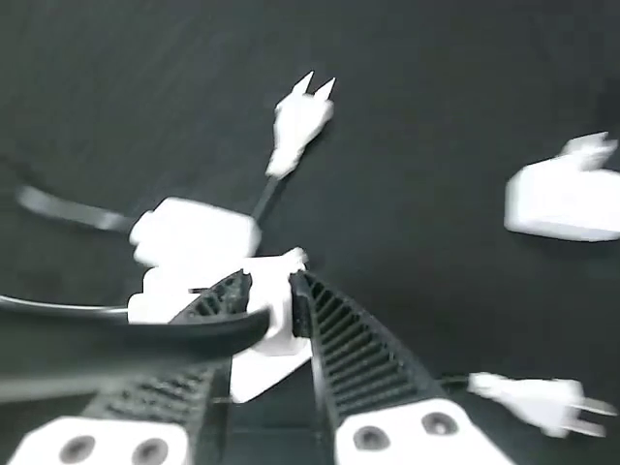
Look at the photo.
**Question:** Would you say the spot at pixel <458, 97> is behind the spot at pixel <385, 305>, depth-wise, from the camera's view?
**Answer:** Yes

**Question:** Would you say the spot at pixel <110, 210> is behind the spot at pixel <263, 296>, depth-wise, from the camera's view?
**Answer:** Yes

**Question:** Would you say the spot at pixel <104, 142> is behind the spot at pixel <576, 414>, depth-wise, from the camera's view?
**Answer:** Yes

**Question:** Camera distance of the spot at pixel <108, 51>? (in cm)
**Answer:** Roughly 26.4 centimetres.

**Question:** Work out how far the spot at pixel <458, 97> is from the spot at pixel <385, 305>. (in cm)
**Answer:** Roughly 12.4 centimetres in a straight line.

